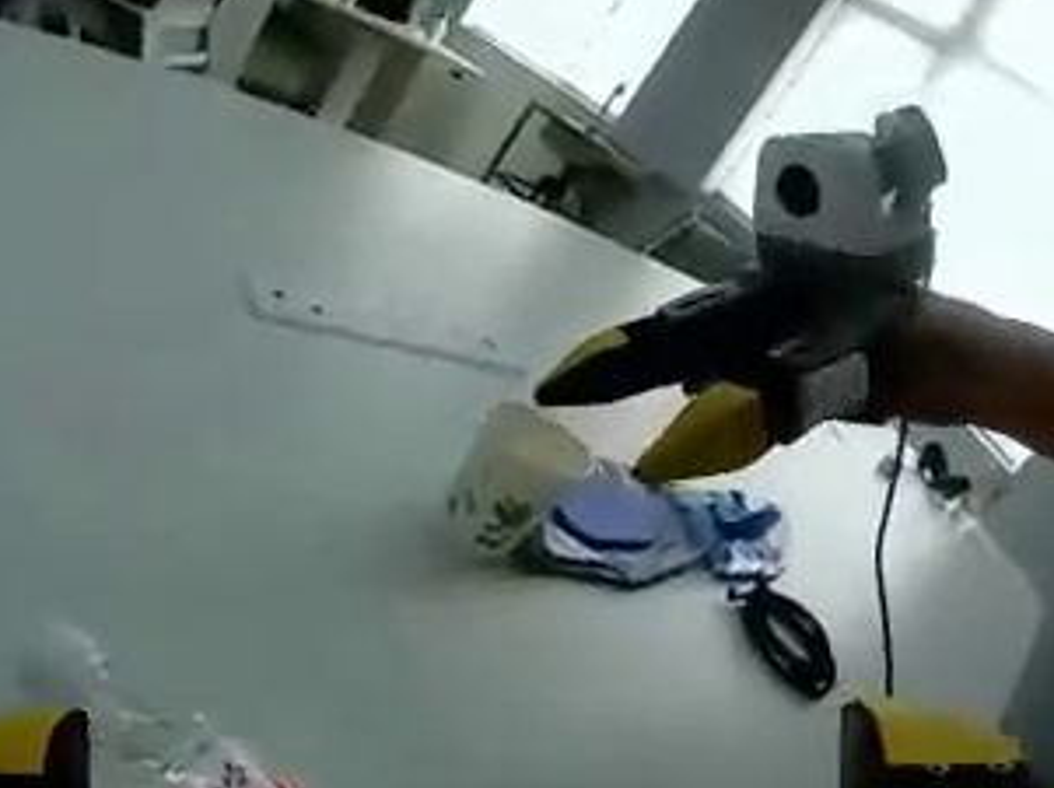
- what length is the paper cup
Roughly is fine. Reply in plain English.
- close to 9 cm
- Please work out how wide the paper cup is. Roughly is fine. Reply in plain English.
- Maybe 6 cm.
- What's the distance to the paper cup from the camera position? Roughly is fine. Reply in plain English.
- Somewhere near 41 cm.
